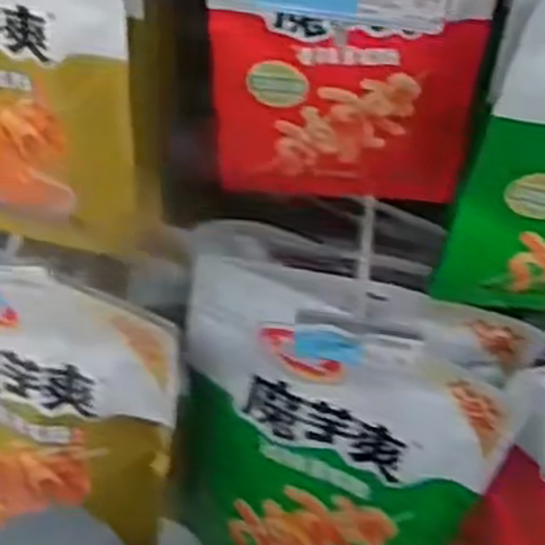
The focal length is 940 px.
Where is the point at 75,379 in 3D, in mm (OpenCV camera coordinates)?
(-152, 82, 736)

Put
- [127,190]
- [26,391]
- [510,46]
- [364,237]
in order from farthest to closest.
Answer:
[26,391], [364,237], [127,190], [510,46]

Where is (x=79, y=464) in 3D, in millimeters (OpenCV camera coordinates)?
(-159, 157, 788)

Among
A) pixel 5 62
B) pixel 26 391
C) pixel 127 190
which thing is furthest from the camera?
pixel 26 391

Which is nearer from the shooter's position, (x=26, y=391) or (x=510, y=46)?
(x=510, y=46)

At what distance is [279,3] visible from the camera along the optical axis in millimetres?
378

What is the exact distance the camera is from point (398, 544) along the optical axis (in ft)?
2.563

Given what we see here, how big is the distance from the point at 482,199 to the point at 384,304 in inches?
6.09

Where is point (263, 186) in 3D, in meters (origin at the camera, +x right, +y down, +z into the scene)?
(-0.006, -0.062, 0.676)

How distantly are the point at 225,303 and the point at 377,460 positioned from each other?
0.167 m

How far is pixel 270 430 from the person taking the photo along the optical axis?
760mm

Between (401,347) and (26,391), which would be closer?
(401,347)

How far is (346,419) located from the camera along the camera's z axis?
28.53 inches

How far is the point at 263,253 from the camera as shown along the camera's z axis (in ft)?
2.439

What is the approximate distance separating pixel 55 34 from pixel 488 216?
0.271 m

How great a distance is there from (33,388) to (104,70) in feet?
1.067

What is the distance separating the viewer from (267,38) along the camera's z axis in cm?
56.3

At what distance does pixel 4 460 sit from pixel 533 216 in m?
0.495

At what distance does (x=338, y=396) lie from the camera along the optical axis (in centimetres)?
71.2

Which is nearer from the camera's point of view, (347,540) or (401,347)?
(401,347)

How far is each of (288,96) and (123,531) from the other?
0.438 m

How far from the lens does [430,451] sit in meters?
0.703

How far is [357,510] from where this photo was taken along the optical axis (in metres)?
0.767
